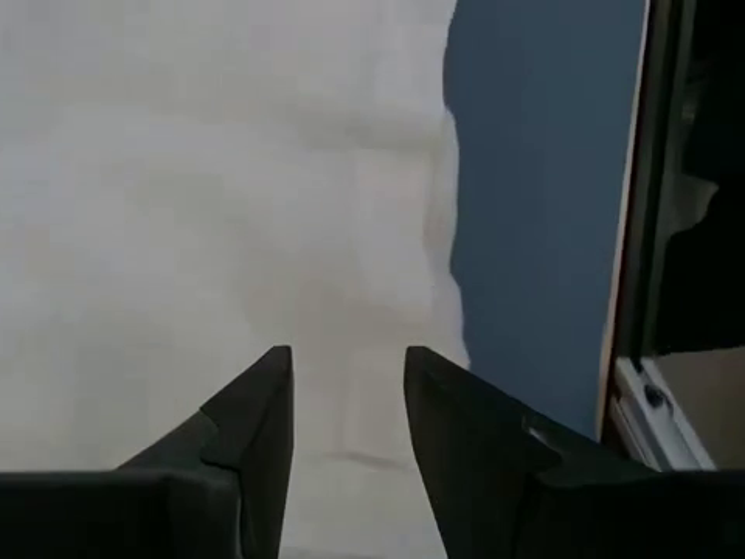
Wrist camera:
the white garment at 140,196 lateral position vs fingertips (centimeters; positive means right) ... -6.7
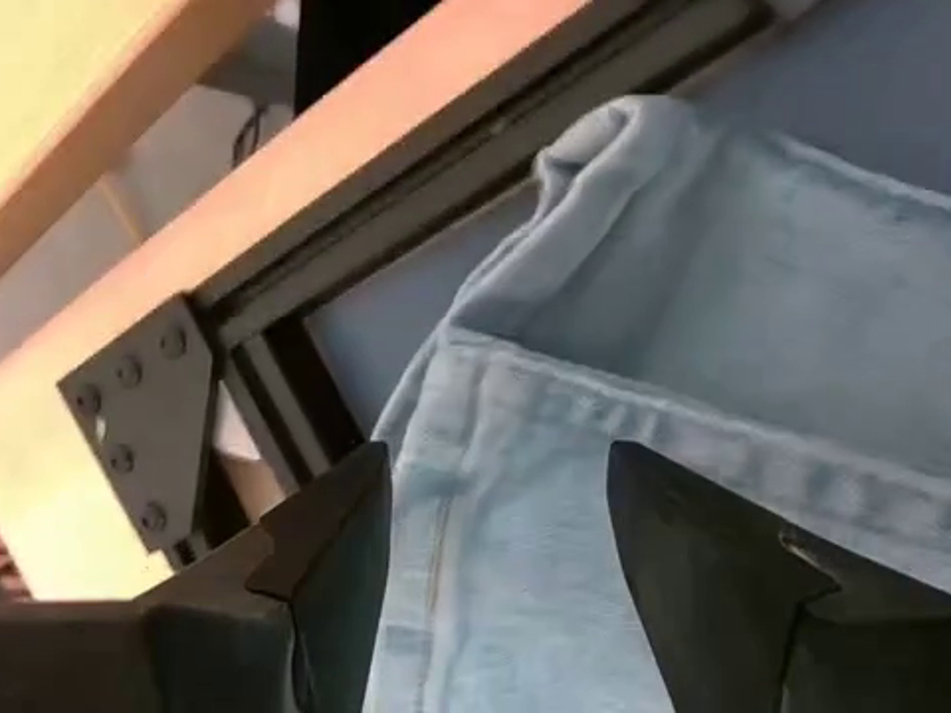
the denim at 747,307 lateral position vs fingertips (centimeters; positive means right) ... +5.2
